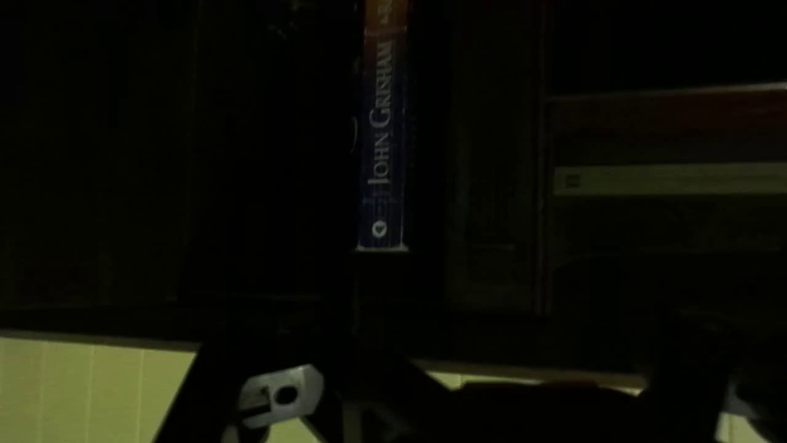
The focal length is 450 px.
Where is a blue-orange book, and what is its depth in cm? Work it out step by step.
Location: (382, 142)
Opposite edges: (360, 125), (408, 126)
Span in pixels = √((408 - 360)² + (126 - 125)²) = 48 px
Actual span ≈ 2.7 cm
Distance from the camera = focal length · actual span / span in pixels = 450 · 2.7 / 48 = 25.3 cm
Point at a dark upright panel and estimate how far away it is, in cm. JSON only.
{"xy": [497, 184], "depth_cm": 21.0}
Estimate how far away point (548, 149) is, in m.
0.207
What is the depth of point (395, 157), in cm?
23.4
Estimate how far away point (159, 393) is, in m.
0.601
